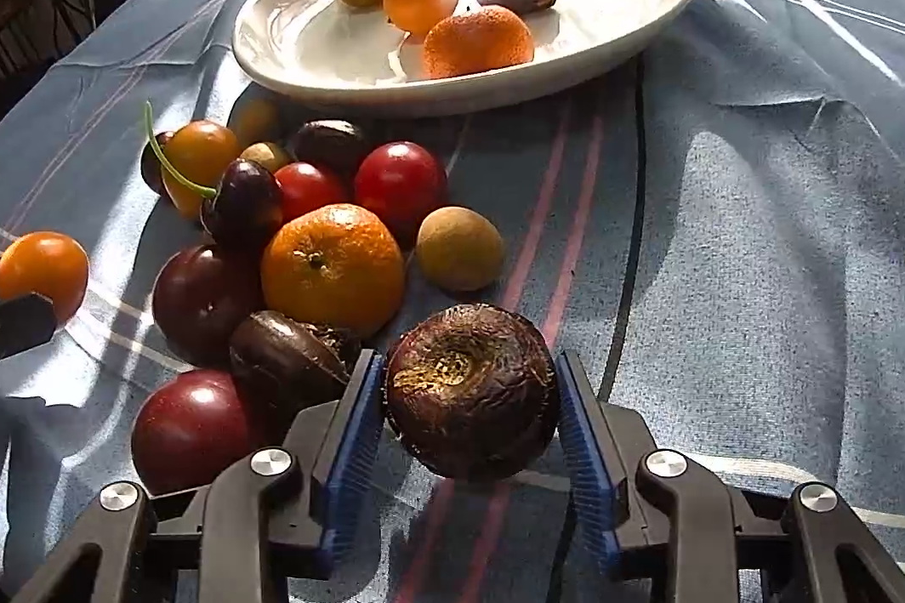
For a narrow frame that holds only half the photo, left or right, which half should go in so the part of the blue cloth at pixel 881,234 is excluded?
Left.
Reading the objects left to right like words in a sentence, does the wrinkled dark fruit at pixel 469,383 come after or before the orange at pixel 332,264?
After.
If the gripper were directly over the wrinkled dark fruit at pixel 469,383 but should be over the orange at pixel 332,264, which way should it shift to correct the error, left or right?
Left.
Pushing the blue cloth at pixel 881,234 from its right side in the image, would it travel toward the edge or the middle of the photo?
The middle.
